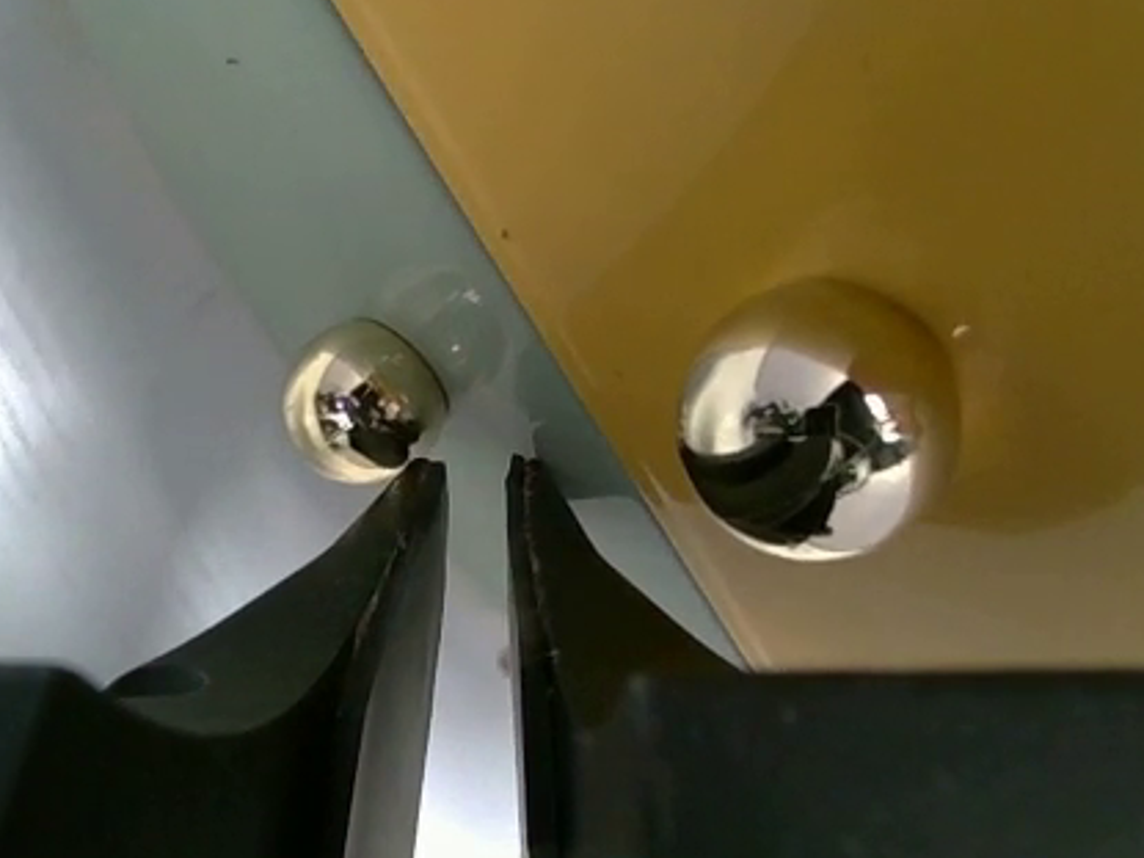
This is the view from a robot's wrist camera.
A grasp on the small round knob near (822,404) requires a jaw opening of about 2cm.
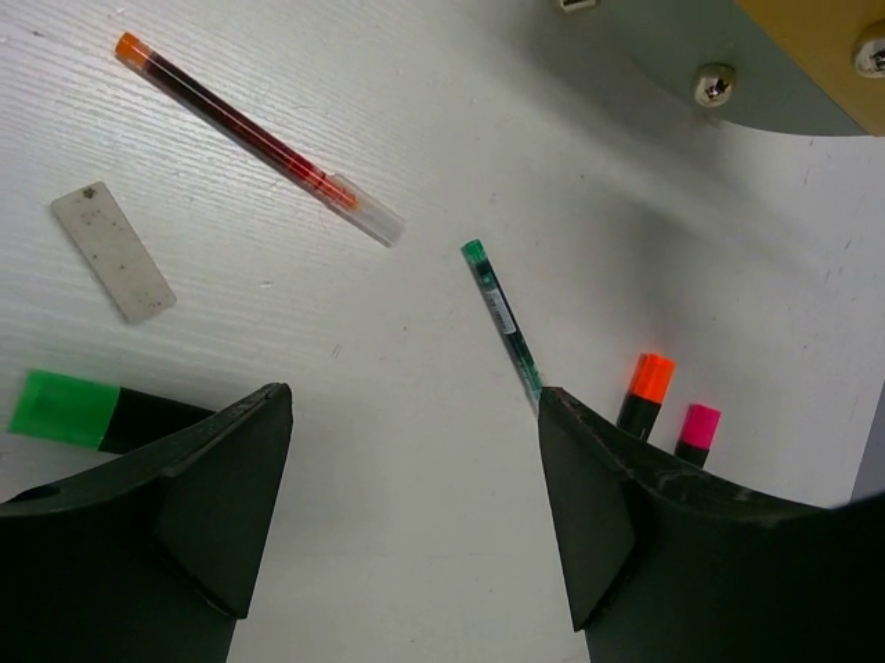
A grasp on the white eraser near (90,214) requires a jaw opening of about 2cm.
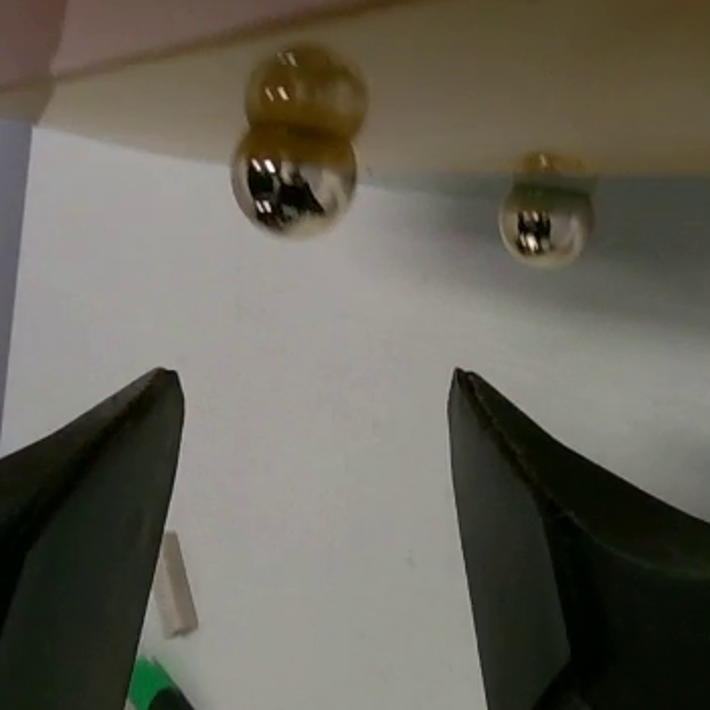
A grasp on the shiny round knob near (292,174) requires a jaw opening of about 2cm.
